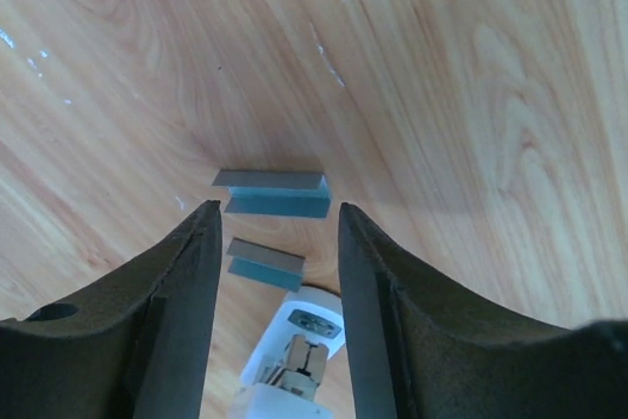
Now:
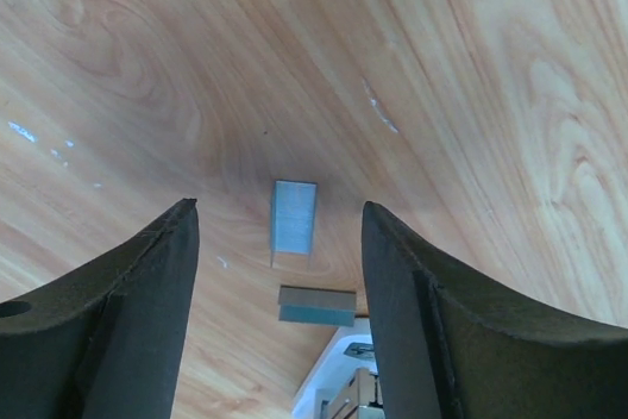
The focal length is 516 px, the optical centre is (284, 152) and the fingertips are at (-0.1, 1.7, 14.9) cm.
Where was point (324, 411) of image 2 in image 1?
[264, 375]
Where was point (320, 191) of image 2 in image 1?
[270, 141]
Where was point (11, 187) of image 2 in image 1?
out of view
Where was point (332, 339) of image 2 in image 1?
[280, 305]
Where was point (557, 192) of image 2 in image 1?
[503, 178]
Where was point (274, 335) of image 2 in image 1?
[226, 290]
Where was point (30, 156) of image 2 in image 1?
[9, 62]
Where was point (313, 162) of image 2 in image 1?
[264, 108]
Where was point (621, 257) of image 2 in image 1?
[569, 264]
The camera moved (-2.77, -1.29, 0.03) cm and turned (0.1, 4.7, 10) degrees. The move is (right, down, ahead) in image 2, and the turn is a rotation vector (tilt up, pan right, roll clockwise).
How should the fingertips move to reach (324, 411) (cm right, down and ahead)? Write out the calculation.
Same point in image 1: (264, 375)
Lens distortion: small
With the camera's turn undone = (264, 375) rotated by (-0.1, -4.7, -10) degrees = (261, 381)
Shift in x = 261 - 324 = -63 px
Pixels from centre = 261 - 284 = -23 px
Depth = (focal length × move right - pixels from centre × move ahead) / shift = (516 × (-2.77) - (-23) × 0.03) / (-63) = (-1429.32 - (-0.69)) / (-63) = -1428.63 / (-63) = 22.7 cm
Right of the camera = (x - centre x) × depth / focal length = (324 - 284) × 22.7 / 516 = 1.8 cm
Down from the camera = (y - centre y) × depth / focal length = (411 - 152) × 22.7 / 516 = 11.4 cm
From the fingertips = (right, down, depth) - fingertips = (1.8, 11.4, 22.7) - (-0.1, 1.7, 14.9) = (1.9, 9.7, 7.8) cm
If I closed now, would that point be between the fingertips? no
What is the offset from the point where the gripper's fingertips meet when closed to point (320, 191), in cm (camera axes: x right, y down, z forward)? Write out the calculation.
Same point in image 1: (270, 141)
Lens distortion: small
With the camera's turn undone = (270, 141) rotated by (-0.1, -4.7, -10) degrees = (226, 148)
Shift in x = 226 - 320 = -94 px
Pixels from centre = 226 - 284 = -58 px
Depth = (focal length × move right - pixels from centre × move ahead) / shift = (516 × (-2.77) - (-58) × 0.03) / (-94) = (-1429.32 - (-1.74)) / (-94) = -1427.58 / (-94) = 15.2 cm
Right of the camera = (x - centre x) × depth / focal length = (320 - 284) × 15.2 / 516 = 1.1 cm
Down from the camera = (y - centre y) × depth / focal length = (191 - 152) × 15.2 / 516 = 1.1 cm
From the fingertips = (right, down, depth) - fingertips = (1.1, 1.1, 15.2) - (-0.1, 1.7, 14.9) = (1.2, -0.6, 0.3) cm
If I closed now, would that point be between the fingertips? maybe
